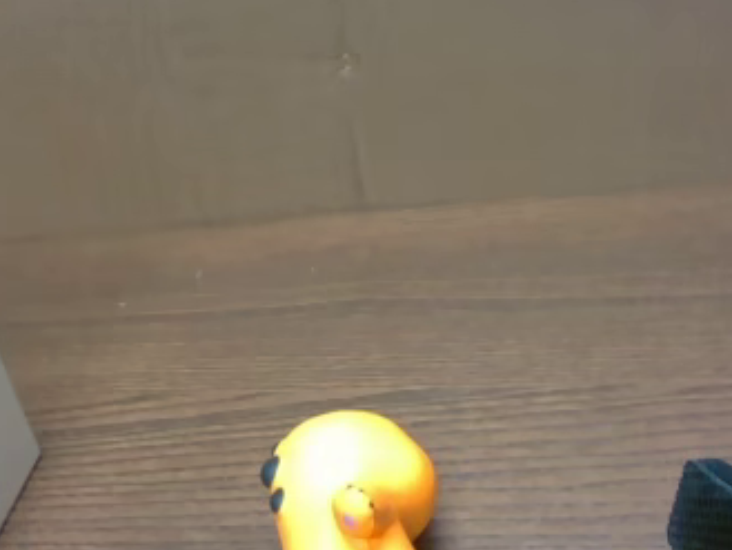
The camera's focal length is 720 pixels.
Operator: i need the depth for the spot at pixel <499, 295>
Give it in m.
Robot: I'd estimate 0.489 m.
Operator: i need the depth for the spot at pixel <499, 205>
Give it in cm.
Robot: That's 61.3 cm.
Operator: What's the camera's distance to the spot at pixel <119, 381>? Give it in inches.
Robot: I'd say 18.1 in.
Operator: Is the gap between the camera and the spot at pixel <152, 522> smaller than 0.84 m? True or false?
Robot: True.
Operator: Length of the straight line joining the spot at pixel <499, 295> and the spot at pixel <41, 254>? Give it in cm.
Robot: Close to 42.8 cm.
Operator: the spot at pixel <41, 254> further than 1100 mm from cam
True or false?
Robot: False.
